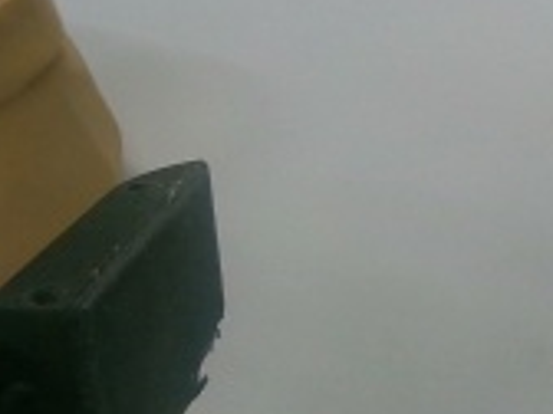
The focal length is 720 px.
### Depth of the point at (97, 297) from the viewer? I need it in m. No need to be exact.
The point at (97, 297) sits about 0.07m away.

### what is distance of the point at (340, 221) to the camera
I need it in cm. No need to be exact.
Maybe 21cm.

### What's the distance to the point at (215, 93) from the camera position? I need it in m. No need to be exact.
That's 0.26m.

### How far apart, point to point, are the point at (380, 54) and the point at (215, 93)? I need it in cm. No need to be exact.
About 6cm.

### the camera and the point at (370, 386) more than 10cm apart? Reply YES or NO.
YES

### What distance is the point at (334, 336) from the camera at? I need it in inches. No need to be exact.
Looks like 7in.

